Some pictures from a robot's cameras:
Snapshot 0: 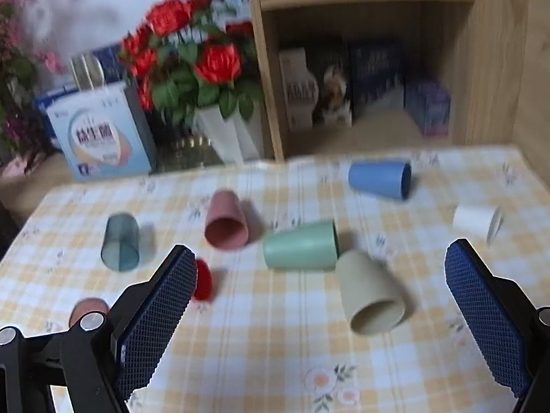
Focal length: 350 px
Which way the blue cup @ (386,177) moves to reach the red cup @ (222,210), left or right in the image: left.
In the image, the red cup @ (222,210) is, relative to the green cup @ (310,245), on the left.
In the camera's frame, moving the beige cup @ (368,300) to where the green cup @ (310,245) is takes 6.8 cm left, 4.1 cm up and 10.2 cm forward.
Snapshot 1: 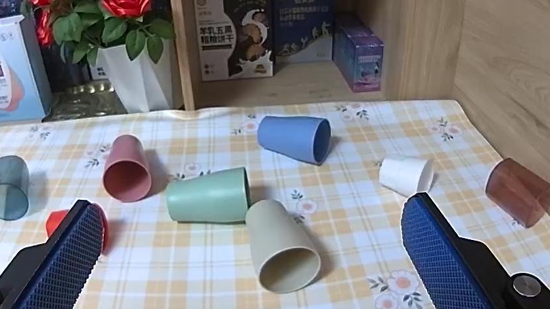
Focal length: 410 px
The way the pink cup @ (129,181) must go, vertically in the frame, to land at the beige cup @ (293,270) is down.
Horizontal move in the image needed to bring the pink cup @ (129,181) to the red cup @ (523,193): right.
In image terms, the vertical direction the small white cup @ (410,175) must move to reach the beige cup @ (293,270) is down.
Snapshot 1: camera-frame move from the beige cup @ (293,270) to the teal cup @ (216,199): 9.2 cm left, 7.1 cm up and 6.3 cm forward
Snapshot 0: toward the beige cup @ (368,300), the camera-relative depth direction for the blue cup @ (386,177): closer
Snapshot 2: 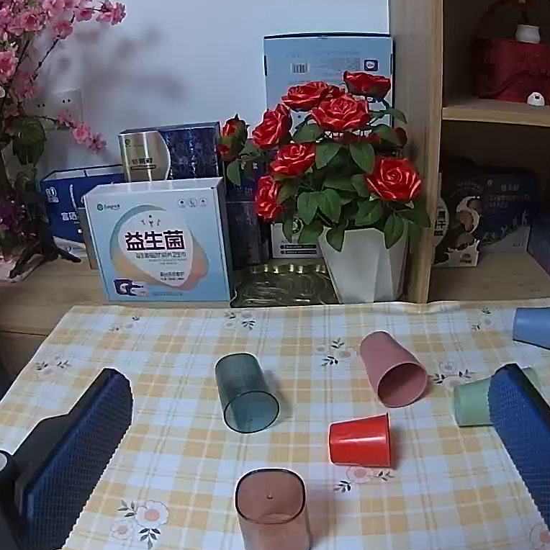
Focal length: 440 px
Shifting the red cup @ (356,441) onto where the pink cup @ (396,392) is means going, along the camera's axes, 6.9 cm right, 1.1 cm up and 12.9 cm forward.
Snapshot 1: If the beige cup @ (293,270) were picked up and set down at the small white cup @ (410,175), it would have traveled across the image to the right.
